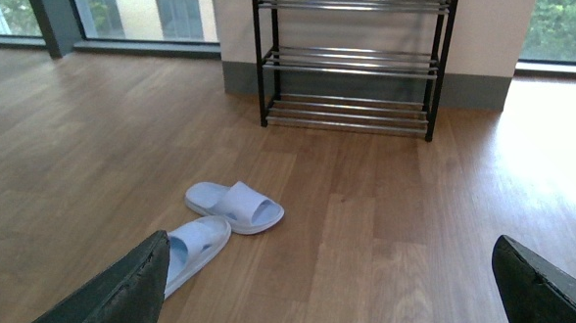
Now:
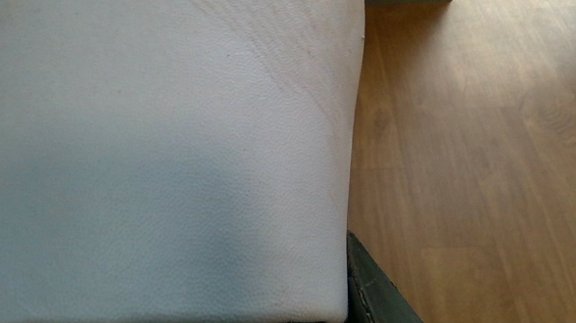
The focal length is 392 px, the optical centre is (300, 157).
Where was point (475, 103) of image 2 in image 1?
hidden
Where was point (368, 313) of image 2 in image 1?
on the gripper
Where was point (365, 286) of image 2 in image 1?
on the gripper
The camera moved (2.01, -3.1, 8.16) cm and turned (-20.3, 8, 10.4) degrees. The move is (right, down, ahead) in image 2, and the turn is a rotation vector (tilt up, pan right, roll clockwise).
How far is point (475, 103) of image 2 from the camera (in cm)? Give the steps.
Match in image 1: hidden, so can't triangulate
Depth ≈ 66.7 cm
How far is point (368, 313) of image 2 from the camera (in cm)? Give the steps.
Match in image 1: it moves with the camera, so can't triangulate
Depth ≈ 6.9 cm
